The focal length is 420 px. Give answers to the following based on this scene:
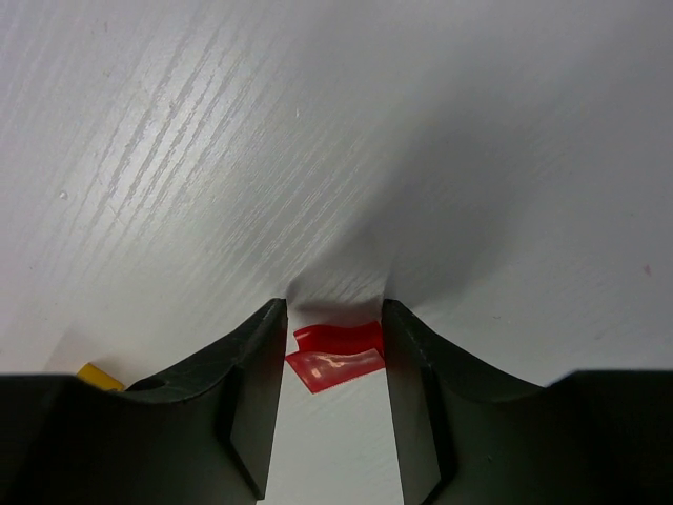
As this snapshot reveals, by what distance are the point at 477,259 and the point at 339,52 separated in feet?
0.253

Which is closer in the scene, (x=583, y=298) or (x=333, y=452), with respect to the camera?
(x=583, y=298)

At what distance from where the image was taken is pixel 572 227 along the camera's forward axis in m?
0.128

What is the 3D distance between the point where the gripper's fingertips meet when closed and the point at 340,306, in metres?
0.003

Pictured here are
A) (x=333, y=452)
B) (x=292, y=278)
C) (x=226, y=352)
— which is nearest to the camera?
(x=226, y=352)

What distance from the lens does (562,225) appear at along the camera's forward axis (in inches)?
5.03

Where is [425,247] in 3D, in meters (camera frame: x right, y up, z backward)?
(0.030, 0.001, -0.137)

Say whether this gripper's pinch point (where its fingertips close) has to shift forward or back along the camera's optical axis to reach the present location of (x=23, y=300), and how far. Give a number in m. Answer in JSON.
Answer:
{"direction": "forward", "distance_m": 0.019}

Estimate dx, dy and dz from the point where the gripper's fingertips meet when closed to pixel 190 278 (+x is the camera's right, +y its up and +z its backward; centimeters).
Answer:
(-5.3, 1.1, -0.4)

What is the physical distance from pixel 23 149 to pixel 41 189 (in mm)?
14

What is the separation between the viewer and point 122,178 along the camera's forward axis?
5.48 inches

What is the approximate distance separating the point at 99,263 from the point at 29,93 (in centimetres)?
6.1

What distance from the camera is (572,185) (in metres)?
0.122

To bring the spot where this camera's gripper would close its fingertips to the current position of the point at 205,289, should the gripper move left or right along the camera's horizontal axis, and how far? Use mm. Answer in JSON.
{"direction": "left", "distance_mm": 48}

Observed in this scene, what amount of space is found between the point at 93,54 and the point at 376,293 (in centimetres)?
11.7

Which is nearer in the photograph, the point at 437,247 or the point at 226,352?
the point at 226,352

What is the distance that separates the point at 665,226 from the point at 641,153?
26 mm

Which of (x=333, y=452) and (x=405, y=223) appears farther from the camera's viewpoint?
(x=333, y=452)

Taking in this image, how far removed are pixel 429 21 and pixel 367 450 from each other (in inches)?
6.53

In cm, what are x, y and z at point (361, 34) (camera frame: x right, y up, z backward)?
(0.8, 5.9, -11.2)

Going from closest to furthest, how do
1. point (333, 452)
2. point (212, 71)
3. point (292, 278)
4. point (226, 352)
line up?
point (226, 352) → point (212, 71) → point (292, 278) → point (333, 452)

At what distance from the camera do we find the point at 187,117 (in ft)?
0.418

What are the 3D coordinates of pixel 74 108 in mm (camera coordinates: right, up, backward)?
(-83, 45, -131)

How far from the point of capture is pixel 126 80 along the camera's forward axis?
12.5 cm

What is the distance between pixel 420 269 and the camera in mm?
140

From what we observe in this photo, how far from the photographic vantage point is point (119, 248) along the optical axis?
152 mm

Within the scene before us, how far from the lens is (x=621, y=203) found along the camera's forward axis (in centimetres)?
12.3
